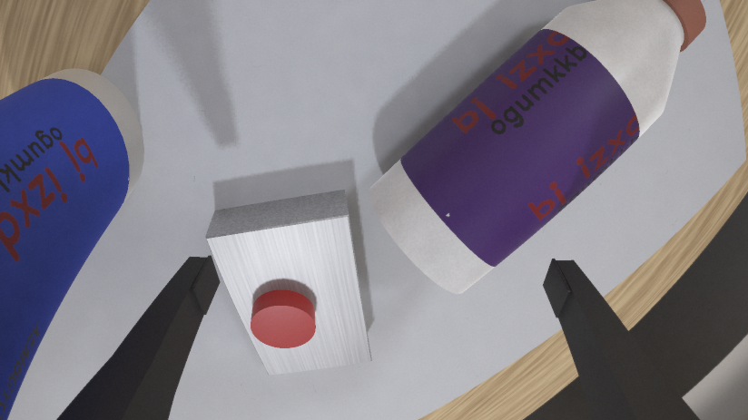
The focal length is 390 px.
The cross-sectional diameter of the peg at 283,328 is 2.7cm.
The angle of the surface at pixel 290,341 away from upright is 90 degrees.
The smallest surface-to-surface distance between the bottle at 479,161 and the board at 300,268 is 1.1cm.
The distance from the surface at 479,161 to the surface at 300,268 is 7.8cm.
